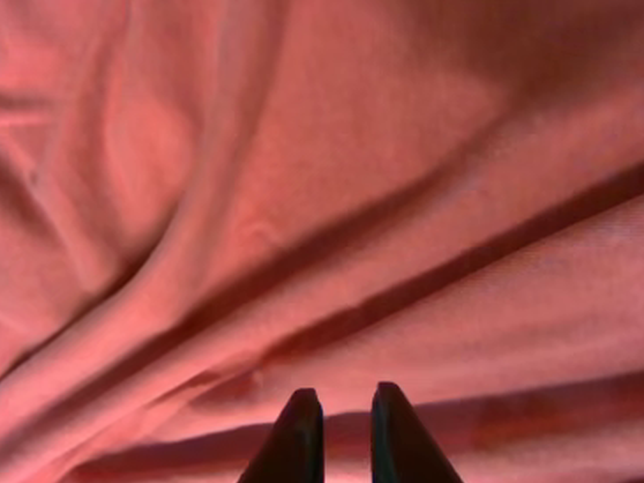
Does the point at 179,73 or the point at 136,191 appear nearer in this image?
the point at 179,73

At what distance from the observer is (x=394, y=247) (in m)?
0.174

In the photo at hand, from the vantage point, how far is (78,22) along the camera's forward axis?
0.609 ft

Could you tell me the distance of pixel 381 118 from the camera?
162 mm

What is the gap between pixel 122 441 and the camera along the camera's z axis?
0.821 feet

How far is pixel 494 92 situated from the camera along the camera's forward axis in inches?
5.85

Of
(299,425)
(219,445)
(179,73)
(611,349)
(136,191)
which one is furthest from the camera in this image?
(219,445)

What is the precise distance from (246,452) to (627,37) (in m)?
0.191

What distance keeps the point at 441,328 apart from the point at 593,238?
5.2cm

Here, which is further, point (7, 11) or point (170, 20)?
point (7, 11)

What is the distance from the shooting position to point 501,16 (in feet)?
0.464

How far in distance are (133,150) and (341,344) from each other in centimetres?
9.7

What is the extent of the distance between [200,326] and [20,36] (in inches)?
4.67

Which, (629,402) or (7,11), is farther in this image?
(7,11)

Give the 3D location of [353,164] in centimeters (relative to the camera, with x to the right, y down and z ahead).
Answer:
(1.0, -2.3, 17.1)

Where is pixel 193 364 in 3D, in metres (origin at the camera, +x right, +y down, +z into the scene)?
(-0.048, 0.045, 0.216)

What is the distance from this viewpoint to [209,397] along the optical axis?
0.226 m

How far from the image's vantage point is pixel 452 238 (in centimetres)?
16.7

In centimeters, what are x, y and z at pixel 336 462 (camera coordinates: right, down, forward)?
(0.5, 8.0, 20.9)

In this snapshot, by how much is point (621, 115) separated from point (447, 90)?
4.4cm

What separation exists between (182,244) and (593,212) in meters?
0.133

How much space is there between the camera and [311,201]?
18.0 centimetres

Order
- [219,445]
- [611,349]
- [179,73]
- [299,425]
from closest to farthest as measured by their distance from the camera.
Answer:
[299,425]
[611,349]
[179,73]
[219,445]
